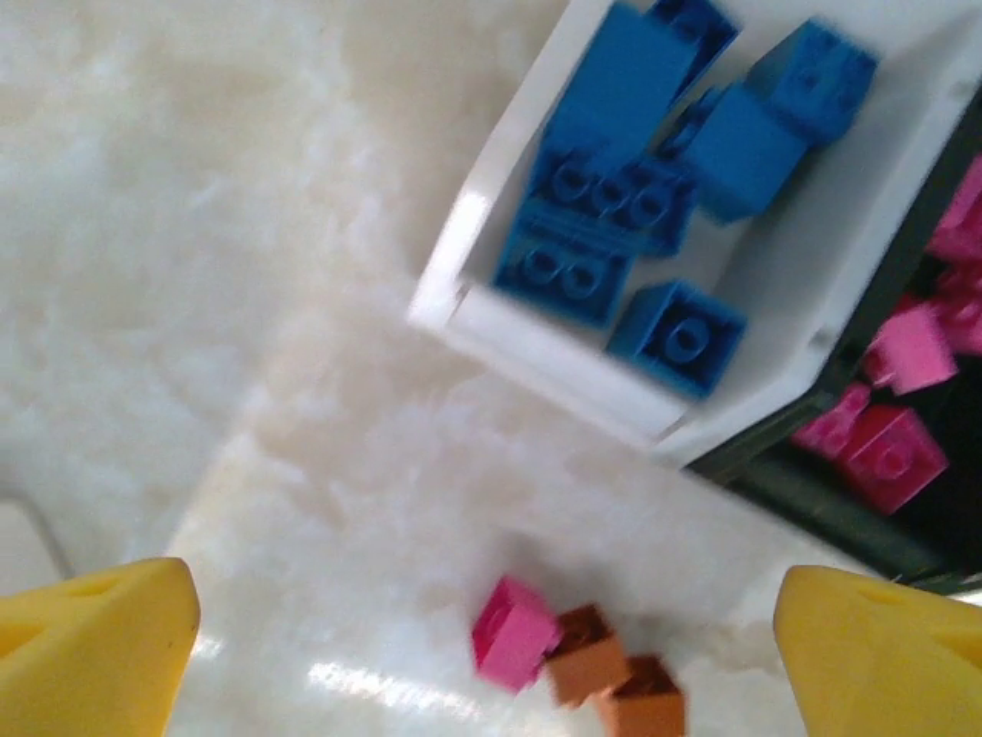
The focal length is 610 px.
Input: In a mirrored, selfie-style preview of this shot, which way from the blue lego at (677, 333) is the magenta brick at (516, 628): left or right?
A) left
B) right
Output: B
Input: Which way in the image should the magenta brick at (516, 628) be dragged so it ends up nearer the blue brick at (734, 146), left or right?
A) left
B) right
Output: B
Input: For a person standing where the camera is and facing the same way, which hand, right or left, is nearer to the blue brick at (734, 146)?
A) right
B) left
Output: A
